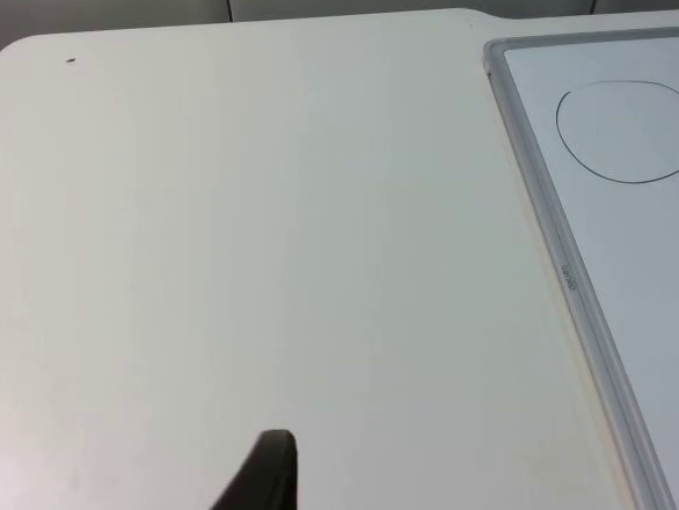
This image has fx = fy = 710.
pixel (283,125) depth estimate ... 63cm
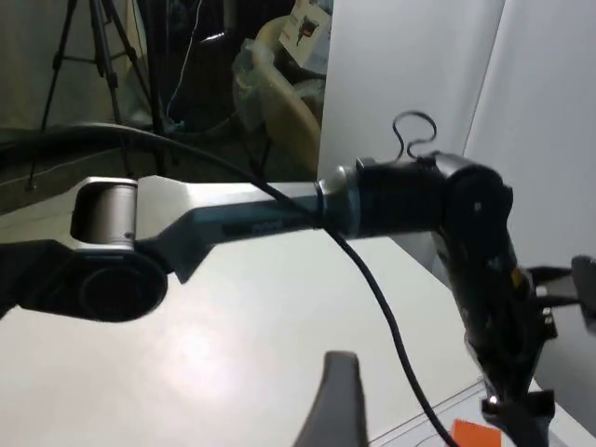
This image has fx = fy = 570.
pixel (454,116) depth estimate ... 90cm
